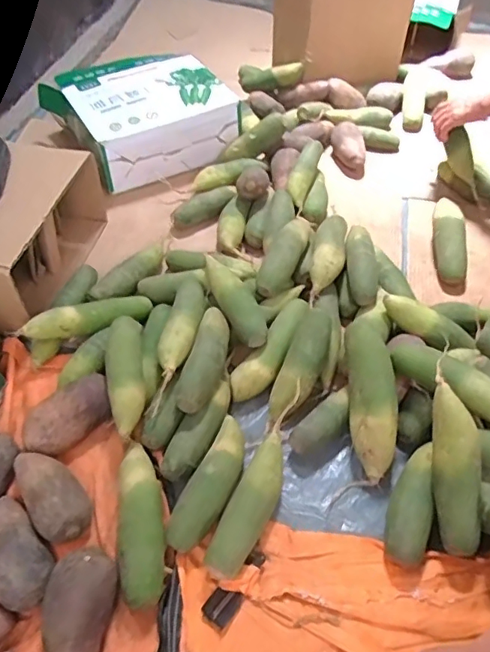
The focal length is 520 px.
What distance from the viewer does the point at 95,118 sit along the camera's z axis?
1.180 meters

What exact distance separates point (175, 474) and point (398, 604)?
333 millimetres

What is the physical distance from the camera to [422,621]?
63.4cm

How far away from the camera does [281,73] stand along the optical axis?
1475 mm

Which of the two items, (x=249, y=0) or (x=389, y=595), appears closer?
(x=389, y=595)

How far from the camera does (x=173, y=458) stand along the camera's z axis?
73.1cm

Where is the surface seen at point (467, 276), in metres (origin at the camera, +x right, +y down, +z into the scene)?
(0.447, -0.100, 1.047)

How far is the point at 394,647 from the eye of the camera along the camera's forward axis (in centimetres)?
61.8

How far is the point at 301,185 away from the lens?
1102mm

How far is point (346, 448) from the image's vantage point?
2.603 feet

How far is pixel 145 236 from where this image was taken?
1210 millimetres

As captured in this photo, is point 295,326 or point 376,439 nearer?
point 376,439

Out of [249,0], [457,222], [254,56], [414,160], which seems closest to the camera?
[457,222]

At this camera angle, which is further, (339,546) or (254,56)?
(254,56)

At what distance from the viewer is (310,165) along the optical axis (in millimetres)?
1165

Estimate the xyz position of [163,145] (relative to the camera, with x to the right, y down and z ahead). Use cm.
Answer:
(-18.9, -42.2, 121.0)

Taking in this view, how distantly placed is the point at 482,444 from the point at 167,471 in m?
0.424

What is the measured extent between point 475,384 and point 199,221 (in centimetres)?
67.2

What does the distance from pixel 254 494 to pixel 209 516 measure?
0.214ft

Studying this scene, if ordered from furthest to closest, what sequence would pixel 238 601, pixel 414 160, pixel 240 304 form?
pixel 414 160, pixel 240 304, pixel 238 601

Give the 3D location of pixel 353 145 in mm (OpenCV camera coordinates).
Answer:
(269, -451, 1299)

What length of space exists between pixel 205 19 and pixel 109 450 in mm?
1730

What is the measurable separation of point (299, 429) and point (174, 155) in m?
0.776
